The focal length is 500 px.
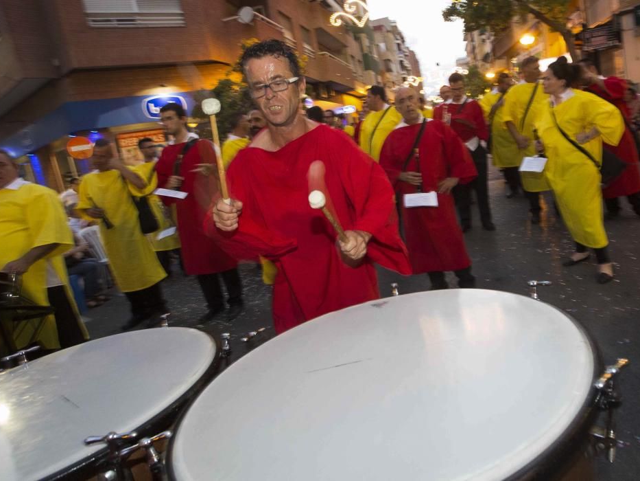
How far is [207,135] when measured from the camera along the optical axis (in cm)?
190

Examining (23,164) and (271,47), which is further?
(23,164)

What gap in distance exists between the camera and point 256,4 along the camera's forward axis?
717 inches

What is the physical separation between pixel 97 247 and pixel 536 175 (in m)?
5.64

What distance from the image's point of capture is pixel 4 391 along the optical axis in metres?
1.60

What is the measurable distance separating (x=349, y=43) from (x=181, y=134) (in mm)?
32332

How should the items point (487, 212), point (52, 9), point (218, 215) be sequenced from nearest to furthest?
point (218, 215)
point (487, 212)
point (52, 9)

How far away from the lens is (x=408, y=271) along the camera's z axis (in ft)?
6.08

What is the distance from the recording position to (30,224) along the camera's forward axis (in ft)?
9.81

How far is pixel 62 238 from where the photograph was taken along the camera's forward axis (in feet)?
9.67

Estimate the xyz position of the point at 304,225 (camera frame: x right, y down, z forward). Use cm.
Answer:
(-6, -6, 193)

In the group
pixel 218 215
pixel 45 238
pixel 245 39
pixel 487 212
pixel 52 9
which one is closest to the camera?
pixel 218 215

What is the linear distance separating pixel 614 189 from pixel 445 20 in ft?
43.5

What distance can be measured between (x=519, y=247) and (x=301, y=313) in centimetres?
379

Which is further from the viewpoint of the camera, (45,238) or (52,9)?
(52,9)

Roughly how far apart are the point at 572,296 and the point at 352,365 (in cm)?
299

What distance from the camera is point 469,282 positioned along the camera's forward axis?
152 inches

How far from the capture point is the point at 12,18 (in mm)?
12758

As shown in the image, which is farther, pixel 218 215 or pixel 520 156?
pixel 520 156

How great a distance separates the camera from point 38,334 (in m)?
3.00

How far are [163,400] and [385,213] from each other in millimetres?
945

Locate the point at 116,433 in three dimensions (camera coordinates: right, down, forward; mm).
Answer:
(-472, 447, 1165)

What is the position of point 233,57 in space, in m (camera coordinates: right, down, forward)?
(-2.65, -5.61, 15.42)
